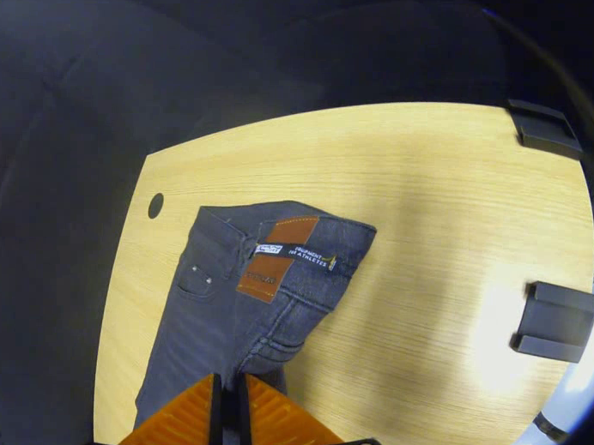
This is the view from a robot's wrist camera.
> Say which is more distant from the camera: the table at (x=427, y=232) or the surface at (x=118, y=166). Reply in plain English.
The surface at (x=118, y=166) is further away.
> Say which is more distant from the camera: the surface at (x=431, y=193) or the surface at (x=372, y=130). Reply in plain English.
The surface at (x=372, y=130) is further away.
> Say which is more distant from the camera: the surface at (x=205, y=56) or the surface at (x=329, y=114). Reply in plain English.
The surface at (x=205, y=56) is further away.
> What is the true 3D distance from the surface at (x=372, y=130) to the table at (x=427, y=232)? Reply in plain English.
Around 13.1 cm.
